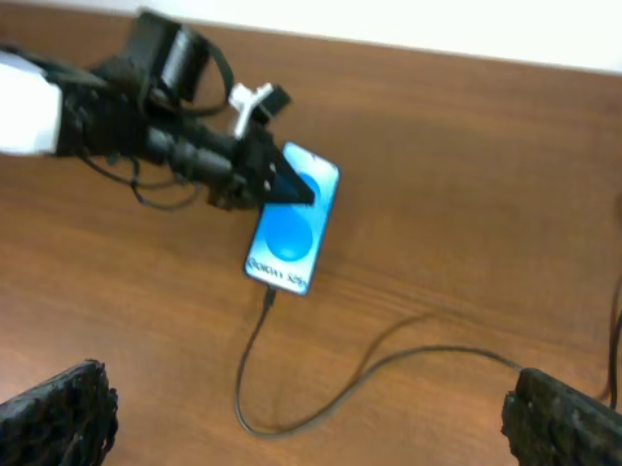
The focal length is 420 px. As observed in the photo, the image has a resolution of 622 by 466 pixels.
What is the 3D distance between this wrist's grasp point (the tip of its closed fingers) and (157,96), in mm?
338

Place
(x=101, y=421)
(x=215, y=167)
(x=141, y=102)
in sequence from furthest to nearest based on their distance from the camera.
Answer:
(x=215, y=167) > (x=141, y=102) > (x=101, y=421)

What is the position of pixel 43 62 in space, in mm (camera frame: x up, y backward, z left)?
(123, -301, 193)

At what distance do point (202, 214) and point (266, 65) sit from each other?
11.08 inches

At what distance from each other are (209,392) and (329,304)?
0.154 metres

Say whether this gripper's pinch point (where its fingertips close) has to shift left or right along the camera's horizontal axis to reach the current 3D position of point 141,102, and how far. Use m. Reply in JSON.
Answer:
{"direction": "left", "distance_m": 0.141}

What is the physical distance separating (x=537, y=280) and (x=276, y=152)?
1.010ft

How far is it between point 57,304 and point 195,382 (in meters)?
0.205

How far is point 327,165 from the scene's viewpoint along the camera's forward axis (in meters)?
0.491

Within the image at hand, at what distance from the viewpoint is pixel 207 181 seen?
0.408 m

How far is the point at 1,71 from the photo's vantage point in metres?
0.259

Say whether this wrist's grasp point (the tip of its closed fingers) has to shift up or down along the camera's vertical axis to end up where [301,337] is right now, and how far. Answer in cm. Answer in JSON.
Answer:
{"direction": "down", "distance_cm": 7.6}

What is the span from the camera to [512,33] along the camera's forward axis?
571mm

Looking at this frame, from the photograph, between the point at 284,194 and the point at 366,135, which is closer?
the point at 284,194

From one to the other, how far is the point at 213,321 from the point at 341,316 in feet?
0.467

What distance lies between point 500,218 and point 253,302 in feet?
0.992

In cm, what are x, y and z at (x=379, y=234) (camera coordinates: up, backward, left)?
(-0.2, -49.6, -8.0)

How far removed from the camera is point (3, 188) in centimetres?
60.5

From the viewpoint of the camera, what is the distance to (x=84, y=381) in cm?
8.6

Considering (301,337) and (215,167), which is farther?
(301,337)

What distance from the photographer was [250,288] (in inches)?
18.97

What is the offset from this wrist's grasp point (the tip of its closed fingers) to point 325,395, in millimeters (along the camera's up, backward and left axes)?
(-126, -321, -14)

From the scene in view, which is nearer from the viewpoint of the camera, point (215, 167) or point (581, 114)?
point (215, 167)

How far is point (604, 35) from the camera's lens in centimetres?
53.5

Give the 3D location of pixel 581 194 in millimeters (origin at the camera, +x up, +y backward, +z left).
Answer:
(45, -490, -319)

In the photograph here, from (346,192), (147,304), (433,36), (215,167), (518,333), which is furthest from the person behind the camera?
(433,36)

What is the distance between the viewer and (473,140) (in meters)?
0.547
